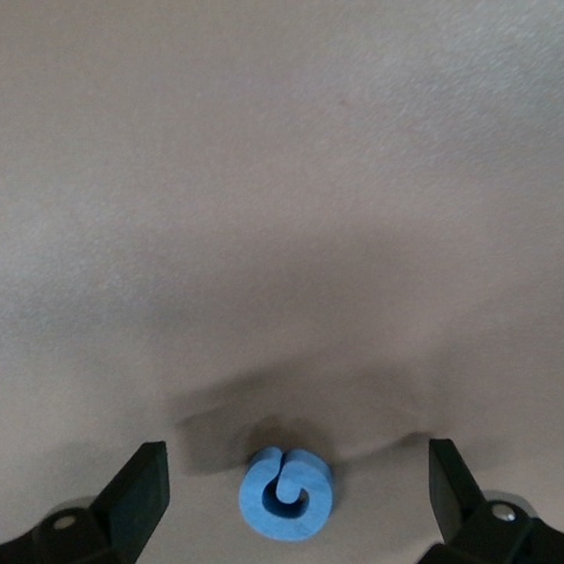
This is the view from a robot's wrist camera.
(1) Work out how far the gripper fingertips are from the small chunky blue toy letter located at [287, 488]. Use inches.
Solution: 0.7
